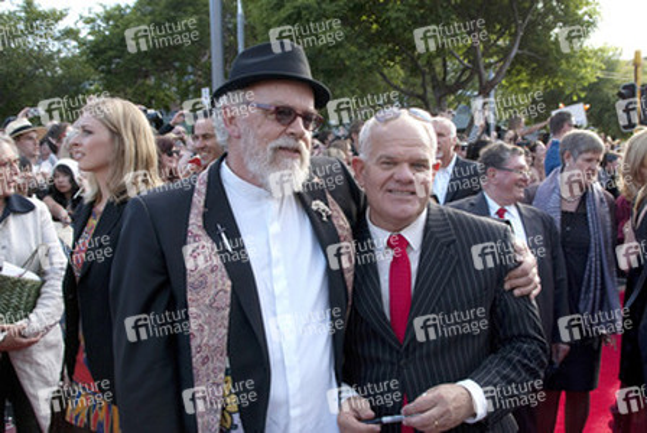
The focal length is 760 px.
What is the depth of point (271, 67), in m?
1.61
